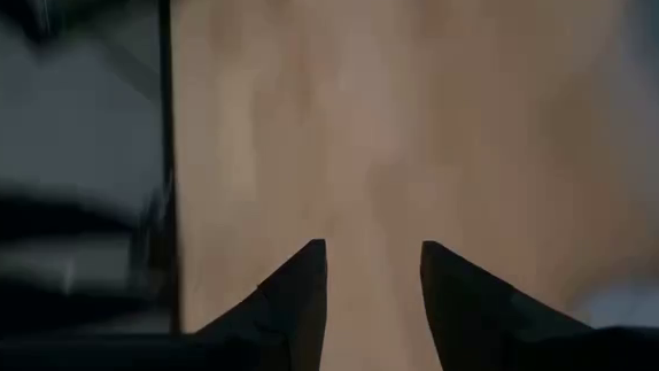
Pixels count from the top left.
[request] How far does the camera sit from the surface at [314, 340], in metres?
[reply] The surface at [314, 340] lies at roughly 0.077 m from the camera.
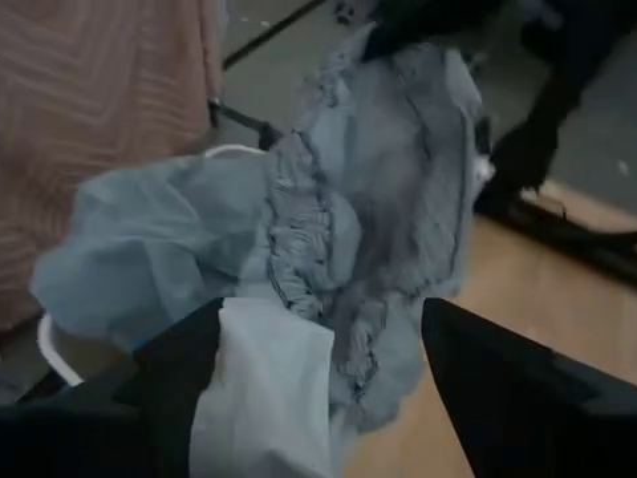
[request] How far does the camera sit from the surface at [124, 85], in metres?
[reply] The surface at [124, 85] lies at roughly 1.171 m from the camera.
